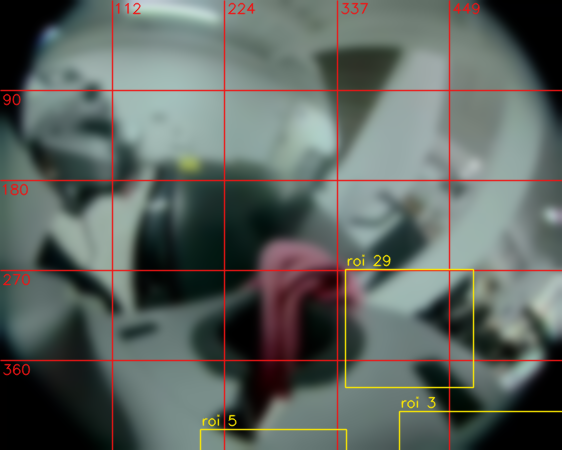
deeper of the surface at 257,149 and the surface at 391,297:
surface at 257,149
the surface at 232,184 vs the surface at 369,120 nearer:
surface at 232,184
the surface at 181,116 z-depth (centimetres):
190.8
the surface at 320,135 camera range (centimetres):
369.9
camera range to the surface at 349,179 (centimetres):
110.1
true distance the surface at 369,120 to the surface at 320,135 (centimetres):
357.2
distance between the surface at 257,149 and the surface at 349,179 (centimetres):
293.9
